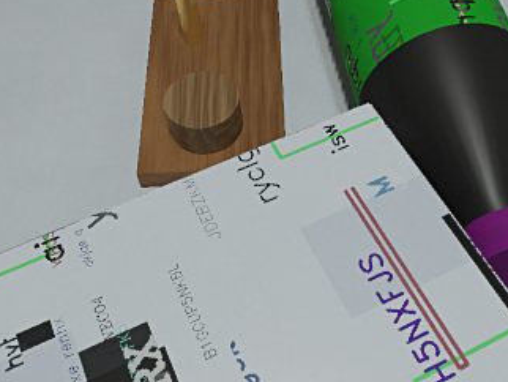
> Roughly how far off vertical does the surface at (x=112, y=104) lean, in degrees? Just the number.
90
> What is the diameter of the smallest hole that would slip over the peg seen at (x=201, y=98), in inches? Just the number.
1.1
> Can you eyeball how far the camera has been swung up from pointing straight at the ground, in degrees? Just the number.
33
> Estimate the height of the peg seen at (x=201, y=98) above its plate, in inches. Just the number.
0.6
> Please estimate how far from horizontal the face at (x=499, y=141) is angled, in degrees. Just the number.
28
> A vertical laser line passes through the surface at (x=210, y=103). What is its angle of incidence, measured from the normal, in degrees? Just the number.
0
